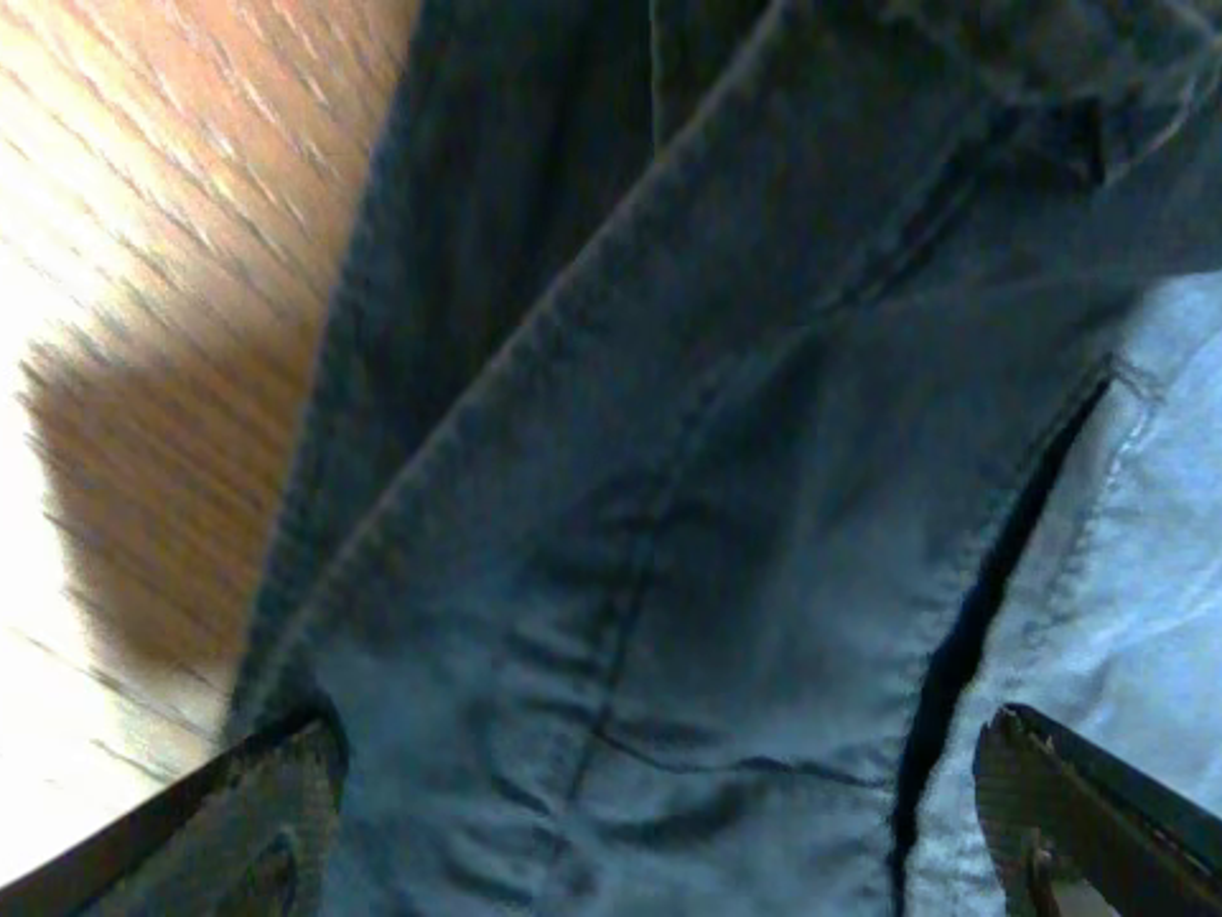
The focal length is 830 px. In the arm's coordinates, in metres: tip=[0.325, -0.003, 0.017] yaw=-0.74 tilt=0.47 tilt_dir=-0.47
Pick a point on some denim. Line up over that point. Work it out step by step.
Denim: at (821, 268)
Spot straight below the gripper: (572, 643)
Offset right in the image ~ 0.036 m
Offset up in the image ~ 0.051 m
Image right, in the arm's axes = (cos(yaw), sin(yaw)) = (cos(-0.74), sin(-0.74)) = (0.738, -0.674)
Image up, in the arm's axes = (-sin(yaw), cos(yaw)) = (0.674, 0.738)
Move = offset right * image right + offset up * image up = 0.036 * (0.738, -0.674) + 0.051 * (0.674, 0.738) = (0.061, 0.013) m
New position = tip + move = (0.325, -0.003) + (0.061, 0.013) = (0.386, 0.010) m
Distance to move = sqrt(0.061**2 + 0.013**2) = 0.062 m
Already lined up (within 0.02 m)? 0.062 >= 0.02, so no
